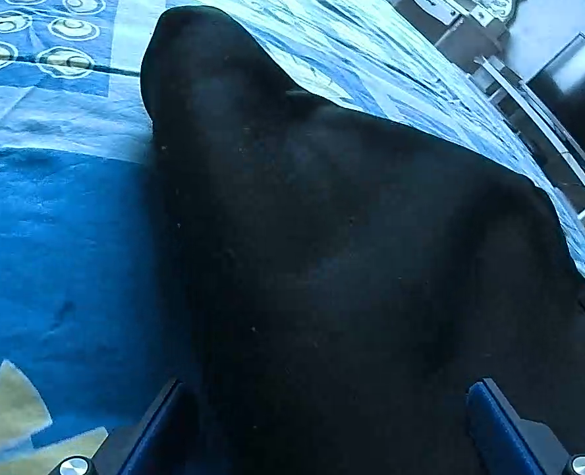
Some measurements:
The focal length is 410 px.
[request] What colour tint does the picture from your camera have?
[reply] The picture has a strong blue tint.
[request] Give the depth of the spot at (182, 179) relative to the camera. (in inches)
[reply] approximately 4.3 inches
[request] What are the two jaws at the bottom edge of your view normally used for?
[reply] Gripping and picking up things
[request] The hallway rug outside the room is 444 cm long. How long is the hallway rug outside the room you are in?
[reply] The hallway rug is 444 cm long.
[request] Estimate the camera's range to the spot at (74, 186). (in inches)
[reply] approximately 5.0 inches
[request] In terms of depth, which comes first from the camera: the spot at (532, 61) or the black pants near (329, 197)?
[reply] the black pants near (329, 197)
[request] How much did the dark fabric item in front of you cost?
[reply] Can't tell from the photo
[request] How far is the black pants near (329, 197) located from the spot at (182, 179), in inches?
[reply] approximately 1.9 inches
